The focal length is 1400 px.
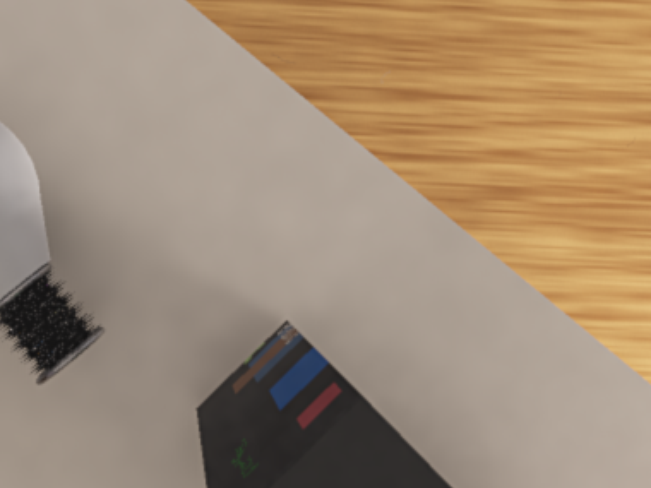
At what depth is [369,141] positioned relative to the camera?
2.382 ft

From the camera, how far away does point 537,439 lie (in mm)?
446

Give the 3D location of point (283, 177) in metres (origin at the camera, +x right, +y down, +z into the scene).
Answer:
(-0.013, -0.021, 0.435)

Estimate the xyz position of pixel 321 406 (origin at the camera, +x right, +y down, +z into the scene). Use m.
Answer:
(-0.001, 0.033, 0.286)

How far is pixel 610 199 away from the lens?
74.1cm

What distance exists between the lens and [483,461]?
44.4cm

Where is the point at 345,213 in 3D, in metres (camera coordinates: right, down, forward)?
(0.006, -0.010, 0.437)

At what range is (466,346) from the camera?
44.3 cm

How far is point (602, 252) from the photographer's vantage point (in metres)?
0.74

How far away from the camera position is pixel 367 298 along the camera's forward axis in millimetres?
439

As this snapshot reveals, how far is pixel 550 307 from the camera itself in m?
0.45

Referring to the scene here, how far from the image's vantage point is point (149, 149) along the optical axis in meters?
0.43
